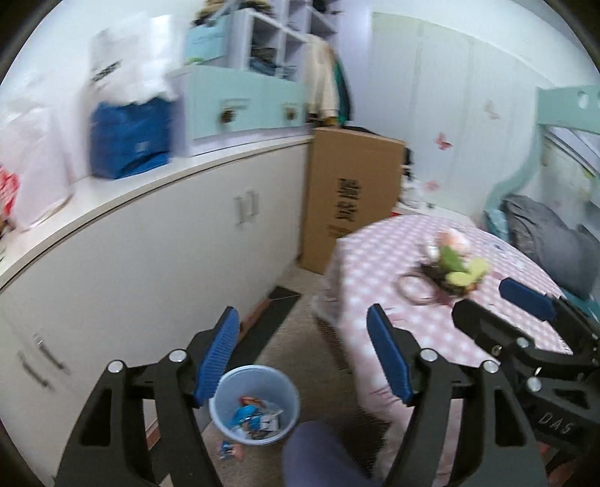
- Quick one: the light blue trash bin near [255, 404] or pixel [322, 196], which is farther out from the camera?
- Pixel [322, 196].
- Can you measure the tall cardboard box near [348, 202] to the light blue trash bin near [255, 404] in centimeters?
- 97.7 cm.
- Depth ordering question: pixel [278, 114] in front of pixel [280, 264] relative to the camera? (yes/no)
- Yes.
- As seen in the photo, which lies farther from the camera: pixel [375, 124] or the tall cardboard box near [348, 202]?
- Pixel [375, 124].
